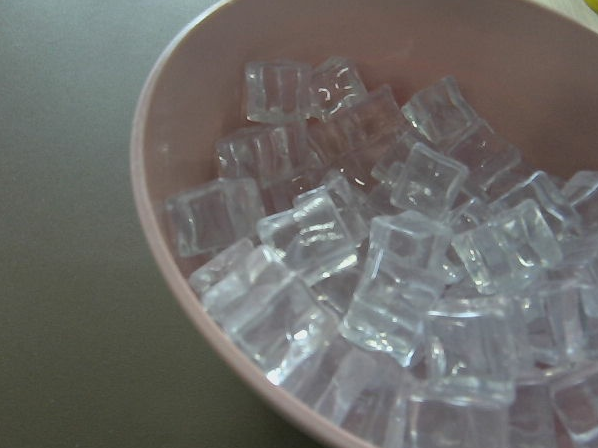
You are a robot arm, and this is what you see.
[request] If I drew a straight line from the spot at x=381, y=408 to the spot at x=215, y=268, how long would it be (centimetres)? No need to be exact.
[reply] Estimated: 6 cm.
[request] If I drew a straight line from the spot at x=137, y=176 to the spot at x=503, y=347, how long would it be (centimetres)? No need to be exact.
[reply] Estimated: 12 cm.
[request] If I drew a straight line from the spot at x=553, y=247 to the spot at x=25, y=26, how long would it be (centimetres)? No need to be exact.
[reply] Estimated: 32 cm.
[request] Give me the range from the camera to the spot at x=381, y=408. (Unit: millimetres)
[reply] It's 121 mm away.
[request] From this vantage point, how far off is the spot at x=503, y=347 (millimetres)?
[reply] 143 mm from the camera.
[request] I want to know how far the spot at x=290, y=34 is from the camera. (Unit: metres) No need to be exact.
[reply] Its depth is about 0.20 m.
